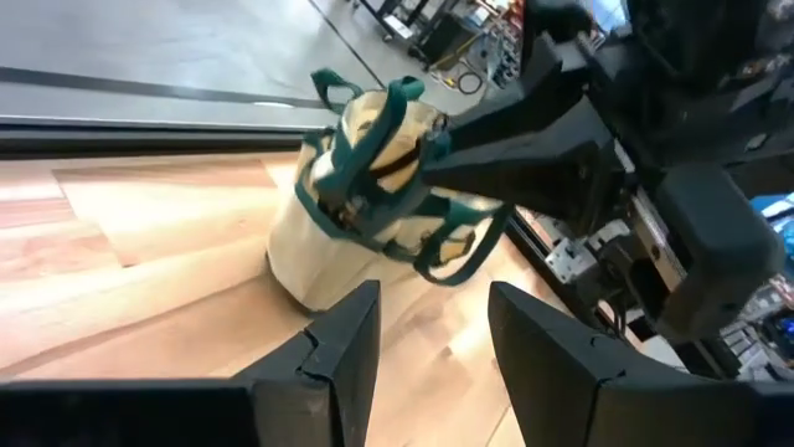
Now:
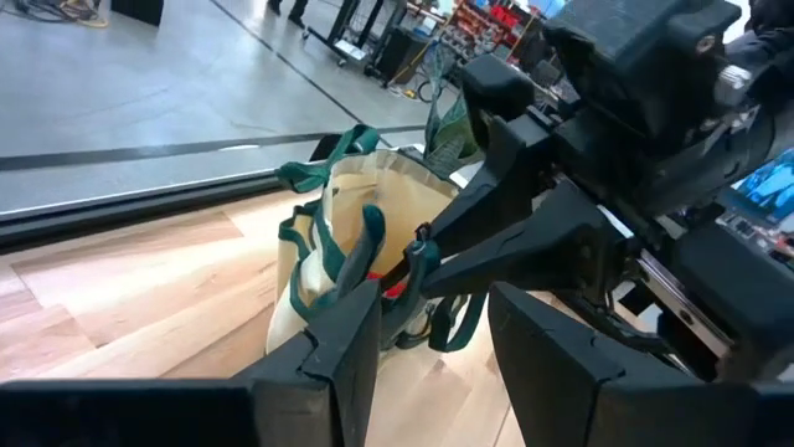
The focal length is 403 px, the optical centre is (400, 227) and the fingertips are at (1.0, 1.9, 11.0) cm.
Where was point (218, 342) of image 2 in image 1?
[239, 285]
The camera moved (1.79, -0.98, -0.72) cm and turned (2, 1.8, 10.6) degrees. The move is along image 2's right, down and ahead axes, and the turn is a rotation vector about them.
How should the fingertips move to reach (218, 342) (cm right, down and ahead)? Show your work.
In image 1: (239, 285)
Lens distortion: small
Without the rotation = (239, 285) rotated by (-2, -1.8, -10.6) degrees = (238, 331)
Disparity in x = 238 - 218 = 20 px
Pixels from centre = 238 - 400 = -162 px
Depth = (focal length × move right - pixels from centre × move ahead) / disparity = (403 × 1.79 - (-162) × (-0.72)) / 20 = (721.37 - 116.64) / 20 = 604.73 / 20 = 30.2 cm
Right of the camera = (x - centre x) × depth / focal length = (218 - 400) × 30.2 / 403 = -13.6 cm
Down from the camera = (y - centre y) × depth / focal length = (342 - 227) × 30.2 / 403 = 8.6 cm
From the fingertips = (right, down, depth) - fingertips = (-13.6, 8.6, 30.2) - (1.0, 1.9, 11.0) = (-14.6, 6.7, 19.2) cm
Between the fingers? no
